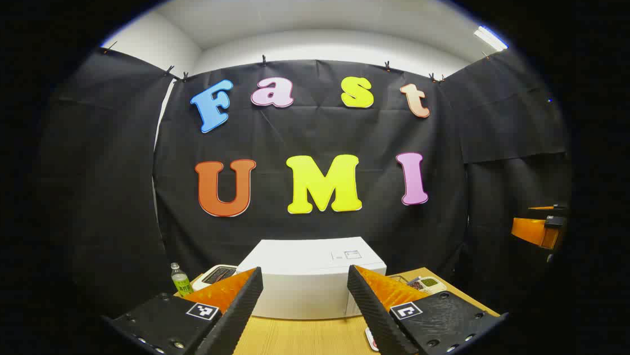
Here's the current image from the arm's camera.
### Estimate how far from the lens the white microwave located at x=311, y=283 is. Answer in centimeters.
35.5 centimeters

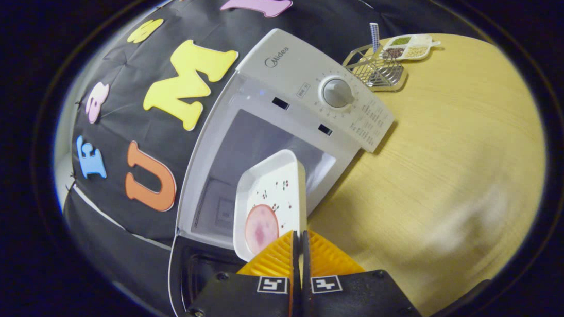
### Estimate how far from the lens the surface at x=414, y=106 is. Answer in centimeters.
20.2 centimeters

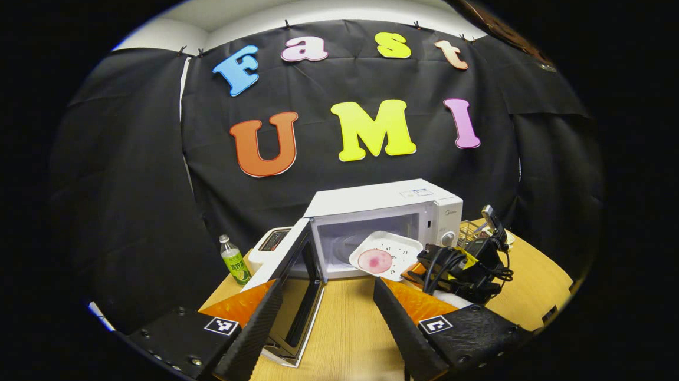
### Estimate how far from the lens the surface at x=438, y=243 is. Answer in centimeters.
40.9 centimeters

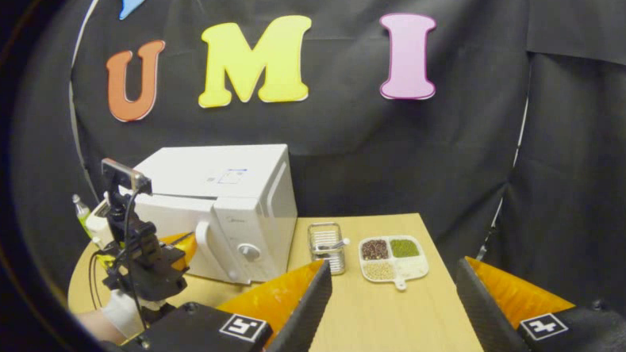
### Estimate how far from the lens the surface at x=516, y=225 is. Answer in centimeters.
73.9 centimeters

